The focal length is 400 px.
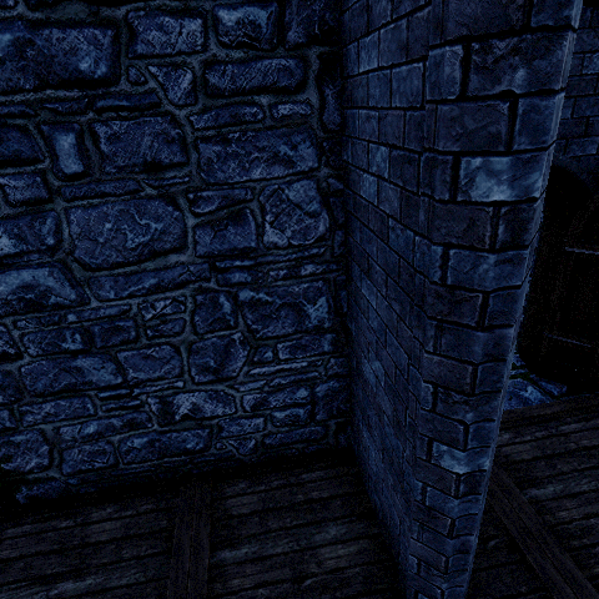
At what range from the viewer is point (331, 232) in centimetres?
342

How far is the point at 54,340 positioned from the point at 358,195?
284 centimetres

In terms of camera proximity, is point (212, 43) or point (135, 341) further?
point (135, 341)

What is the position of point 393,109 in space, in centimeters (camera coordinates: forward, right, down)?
(207, 48, -98)

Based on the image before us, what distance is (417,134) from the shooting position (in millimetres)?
1845

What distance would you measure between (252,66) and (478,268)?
2161mm

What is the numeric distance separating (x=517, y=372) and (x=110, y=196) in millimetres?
5405

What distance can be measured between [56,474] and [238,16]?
14.7 feet

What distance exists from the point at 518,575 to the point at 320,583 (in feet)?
5.27

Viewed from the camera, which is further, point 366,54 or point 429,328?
point 366,54

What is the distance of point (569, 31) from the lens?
4.42 feet

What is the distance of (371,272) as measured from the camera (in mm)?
2845

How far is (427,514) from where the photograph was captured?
2.50m

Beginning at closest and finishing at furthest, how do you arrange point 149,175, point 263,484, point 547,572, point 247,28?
1. point 247,28
2. point 149,175
3. point 547,572
4. point 263,484

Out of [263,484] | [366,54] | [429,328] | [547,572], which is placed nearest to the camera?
[429,328]

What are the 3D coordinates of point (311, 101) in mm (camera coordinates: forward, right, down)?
(2966, 86, -1459)

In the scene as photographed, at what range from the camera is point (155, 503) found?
408cm

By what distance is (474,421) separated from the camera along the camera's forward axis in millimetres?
2060

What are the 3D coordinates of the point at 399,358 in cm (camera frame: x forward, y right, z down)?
(250, 63, 37)

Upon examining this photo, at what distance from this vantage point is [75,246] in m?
3.14

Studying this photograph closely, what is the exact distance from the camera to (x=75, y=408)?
3768 millimetres

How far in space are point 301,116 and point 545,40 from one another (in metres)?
1.91

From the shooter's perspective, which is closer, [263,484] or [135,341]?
[135,341]
